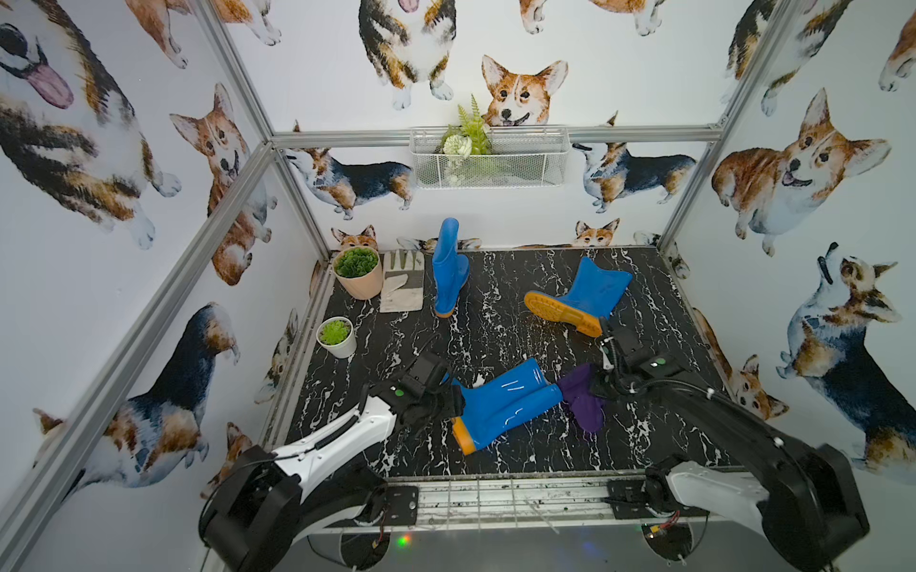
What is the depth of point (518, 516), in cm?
74.4
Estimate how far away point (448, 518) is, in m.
0.742
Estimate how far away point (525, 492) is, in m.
0.775
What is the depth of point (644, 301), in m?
1.103
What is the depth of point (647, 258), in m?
1.225
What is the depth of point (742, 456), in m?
0.478
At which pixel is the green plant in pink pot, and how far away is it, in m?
(355, 262), 1.040 m
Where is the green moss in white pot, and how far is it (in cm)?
(334, 331), 90.9 cm
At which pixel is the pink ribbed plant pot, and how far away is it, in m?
(370, 285), 1.029 m
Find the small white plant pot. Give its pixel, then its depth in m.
(335, 333), 0.910 m
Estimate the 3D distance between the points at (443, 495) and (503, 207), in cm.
80.6
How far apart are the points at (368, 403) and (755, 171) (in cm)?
102.1
